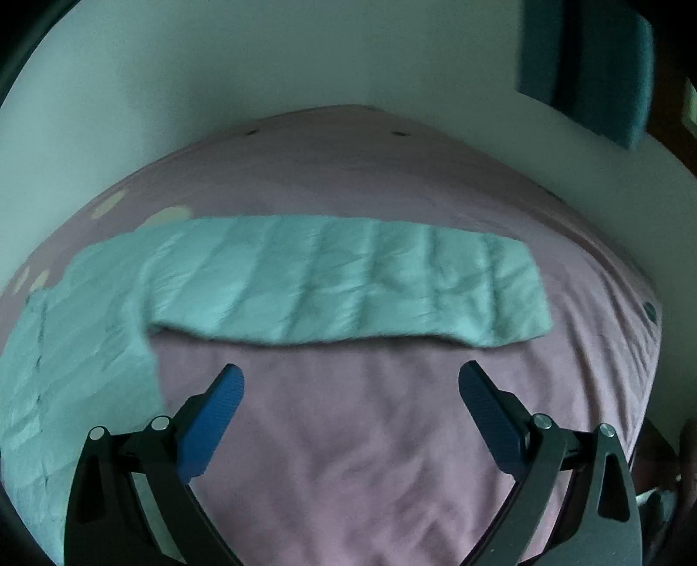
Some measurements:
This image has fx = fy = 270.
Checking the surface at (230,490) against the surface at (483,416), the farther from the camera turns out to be the surface at (230,490).
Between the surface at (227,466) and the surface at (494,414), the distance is 6 inches.
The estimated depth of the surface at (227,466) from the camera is 5 inches.
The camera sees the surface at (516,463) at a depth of 2 inches.
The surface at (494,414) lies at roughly 3 inches from the camera.
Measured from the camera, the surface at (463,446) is 6 inches away.
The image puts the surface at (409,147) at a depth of 18 inches.
